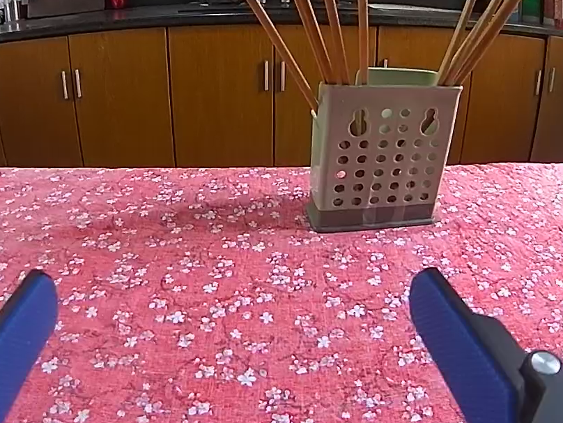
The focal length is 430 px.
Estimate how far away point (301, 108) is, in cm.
160.4
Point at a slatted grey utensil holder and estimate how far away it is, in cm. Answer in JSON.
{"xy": [378, 139], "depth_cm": 37.0}
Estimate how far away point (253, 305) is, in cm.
31.2
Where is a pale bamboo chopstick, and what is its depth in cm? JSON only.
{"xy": [448, 58], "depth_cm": 33.8}
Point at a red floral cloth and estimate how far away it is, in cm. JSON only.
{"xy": [235, 410], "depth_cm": 22.1}
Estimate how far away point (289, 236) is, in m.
0.40
